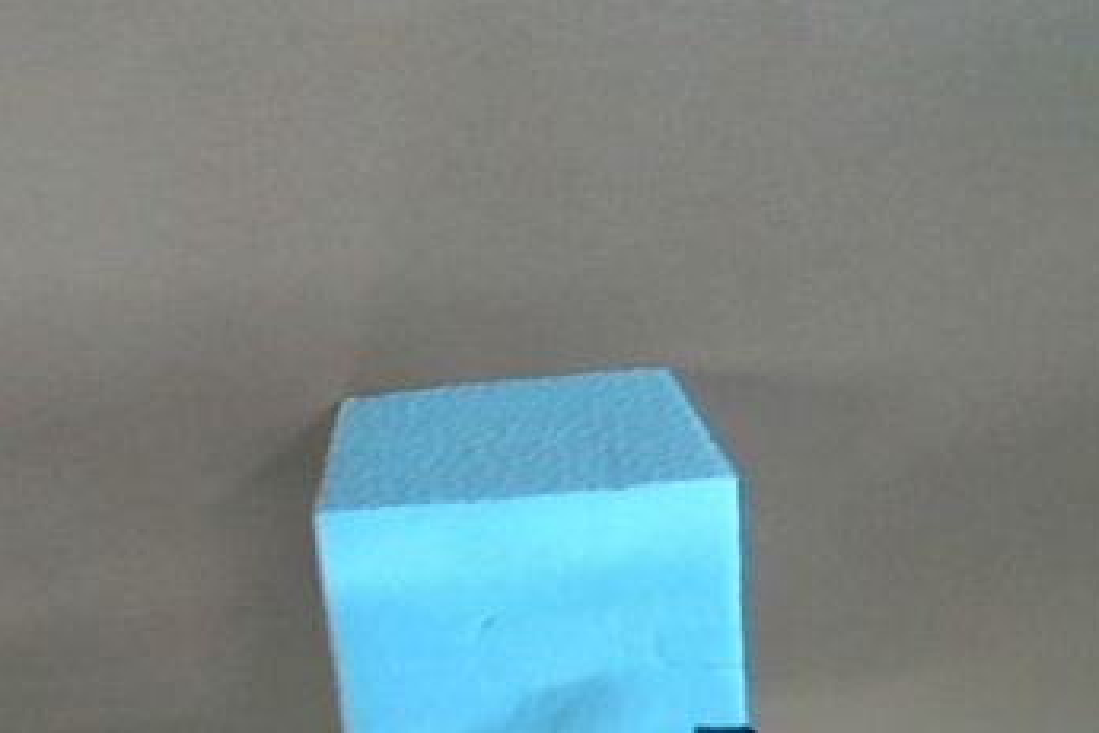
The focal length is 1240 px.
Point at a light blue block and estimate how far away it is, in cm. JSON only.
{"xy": [527, 537], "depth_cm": 17.3}
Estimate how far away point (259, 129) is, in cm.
21.7
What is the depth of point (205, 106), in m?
0.216
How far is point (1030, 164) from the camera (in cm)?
21.3
